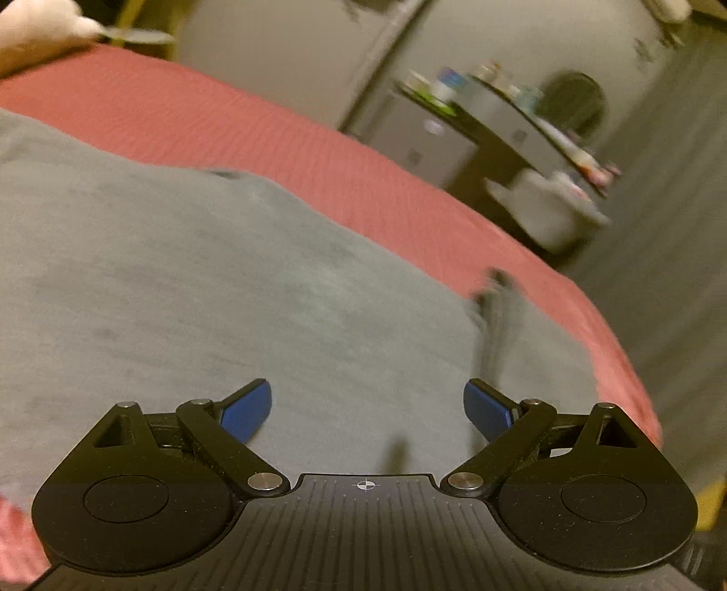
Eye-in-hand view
Which is the far one, point column 595, row 80 or point column 565, row 318?
Answer:
Point column 595, row 80
Which is the far one, point column 103, row 341 or point column 328, row 24?
Answer:
Point column 328, row 24
Estimate how far from the lens point column 361, row 121 is. A rough figure will do.
Answer:
About 1.4 meters
What's the camera's distance to point column 210, row 48? A rough figure will do.
Answer:
About 1.3 meters
Estimate the distance between the camera and point column 250, row 56. A rough figure will do.
Answer:
About 1.3 meters
Next, the distance between point column 565, row 318 and point column 595, row 80. A rough figure will do.
Answer:
About 1.7 meters
Please estimate how far point column 210, row 48 lies from point column 361, row 121. A rough figure will do.
Answer:
About 0.9 meters
